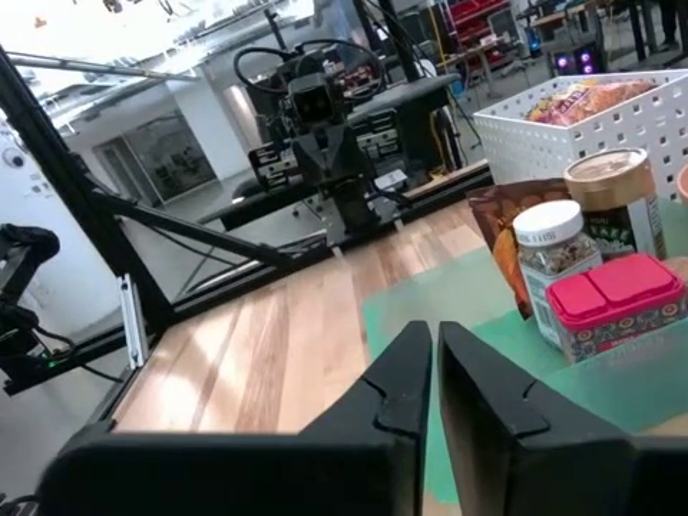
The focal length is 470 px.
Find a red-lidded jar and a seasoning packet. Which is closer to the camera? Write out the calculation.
Red-lidded jar: at (621, 300), depth: about 24.6 cm
Seasoning packet: at (499, 201), depth: about 35.3 cm
Depths: 24.6 < 35.3
Closer to the camera: red-lidded jar
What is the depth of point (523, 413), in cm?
6.4
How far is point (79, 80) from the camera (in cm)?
412.3
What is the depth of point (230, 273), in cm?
84.2
